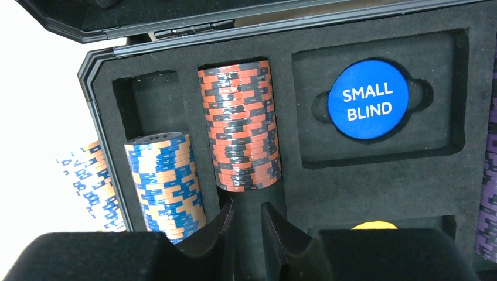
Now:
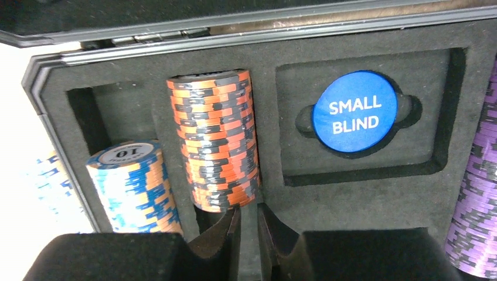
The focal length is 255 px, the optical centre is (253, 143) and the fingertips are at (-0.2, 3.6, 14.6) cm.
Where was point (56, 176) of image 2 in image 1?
[94, 166]
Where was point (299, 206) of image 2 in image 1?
[318, 190]
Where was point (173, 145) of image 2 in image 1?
[200, 128]
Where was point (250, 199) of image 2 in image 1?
[272, 181]
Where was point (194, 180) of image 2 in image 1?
[220, 160]
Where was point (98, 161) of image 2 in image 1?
[134, 141]
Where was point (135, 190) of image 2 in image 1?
[164, 166]
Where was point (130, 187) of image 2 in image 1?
[160, 163]
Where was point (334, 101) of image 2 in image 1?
[347, 89]
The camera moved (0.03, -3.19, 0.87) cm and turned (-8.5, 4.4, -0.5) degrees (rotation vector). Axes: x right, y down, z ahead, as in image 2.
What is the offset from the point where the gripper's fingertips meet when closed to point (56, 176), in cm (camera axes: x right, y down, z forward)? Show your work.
Same point in image 1: (94, 166)
Lens distortion: small
Corrected for the turn = (94, 166) rotated by (8.5, -4.4, 0.5) degrees = (66, 127)
Disparity in y = 127 - 176 = -49 px
Pixels from centre = 127 - 143 = -16 px
Depth = (focal length * move down - pixels from centre * move ahead) / disparity = (255 * (-3.19) - (-16) * 0.87) / (-49) = (-813.45 - (-13.92)) / (-49) = -799.53 / (-49) = 16.3 cm
Right of the camera: about -12.8 cm
Down from the camera: about 2.1 cm
From the fingertips = (right, down, depth) - fingertips = (-12.8, 2.1, 16.3) - (-0.2, 3.6, 14.6) = (-12.6, -1.5, 1.7) cm
Between the fingers? no
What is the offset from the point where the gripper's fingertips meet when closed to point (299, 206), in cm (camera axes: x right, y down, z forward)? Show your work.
Same point in image 1: (318, 190)
Lens distortion: small
Corrected for the turn = (318, 190) rotated by (8.5, -4.4, 0.5) degrees = (296, 152)
Disparity in y = 152 - 206 = -54 px
Pixels from centre = 152 - 143 = 9 px
Depth = (focal length * move down - pixels from centre * move ahead) / disparity = (255 * (-3.19) - 9 * 0.87) / (-54) = (-813.45 - 7.83) / (-54) = -821.28 / (-54) = 15.2 cm
Right of the camera = (x - centre x) * depth / focal length = (299 - 253) * 15.2 / 255 = 2.7 cm
Down from the camera = (y - centre y) * depth / focal length = (206 - 143) * 15.2 / 255 = 3.8 cm
From the fingertips = (right, down, depth) - fingertips = (2.7, 3.8, 15.2) - (-0.2, 3.6, 14.6) = (2.9, 0.2, 0.6) cm
Between the fingers? maybe
